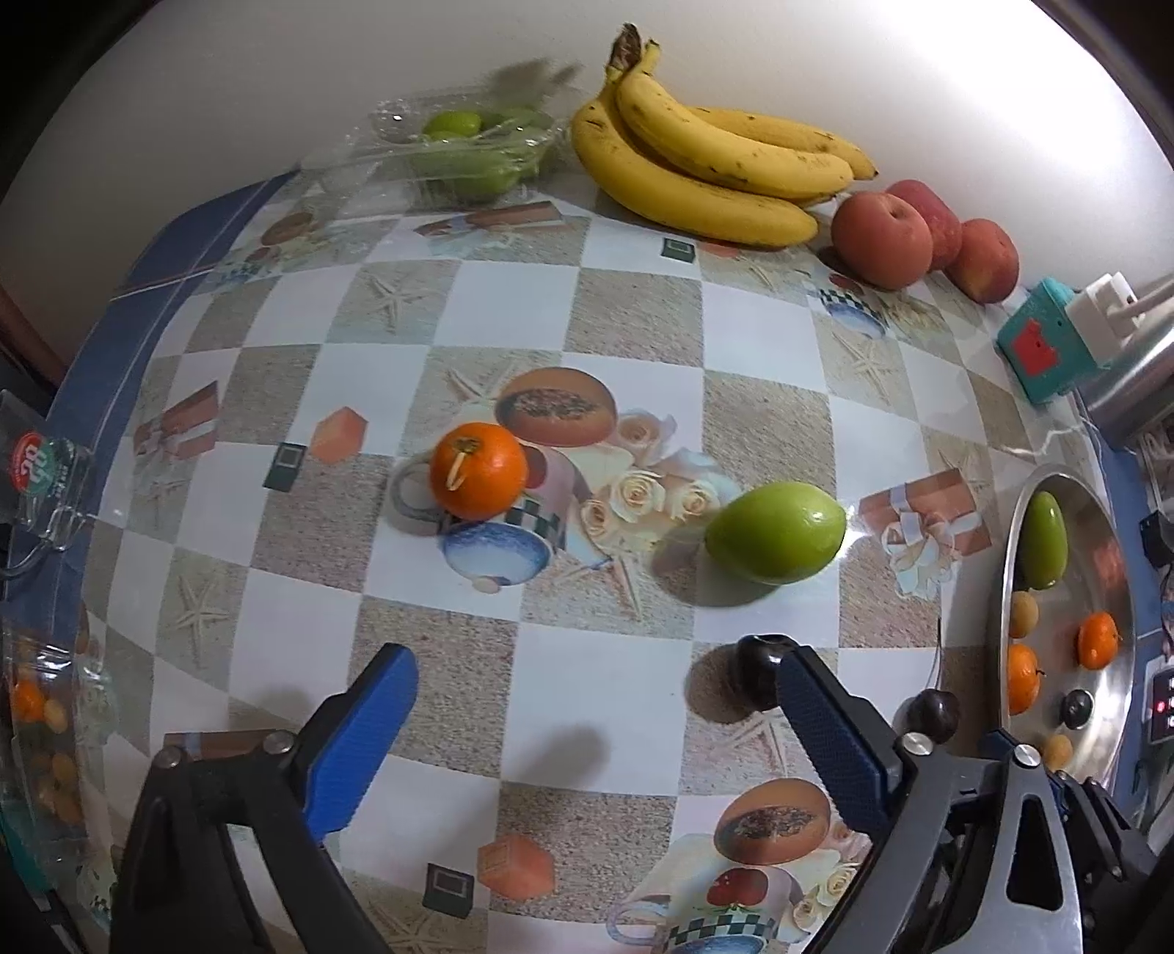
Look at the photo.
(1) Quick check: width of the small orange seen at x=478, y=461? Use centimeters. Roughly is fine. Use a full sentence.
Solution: The small orange seen at x=478, y=461 has a width of 4 centimeters.
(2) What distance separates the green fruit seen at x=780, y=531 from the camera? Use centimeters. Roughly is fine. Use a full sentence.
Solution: The green fruit seen at x=780, y=531 lies at roughly 15 centimeters from the camera.
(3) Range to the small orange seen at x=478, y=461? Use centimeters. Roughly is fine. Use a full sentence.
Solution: The depth at the small orange seen at x=478, y=461 is 15 centimeters.
